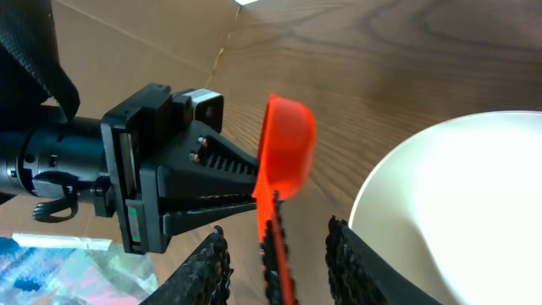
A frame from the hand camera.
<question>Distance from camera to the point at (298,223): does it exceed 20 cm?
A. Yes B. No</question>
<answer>A. Yes</answer>
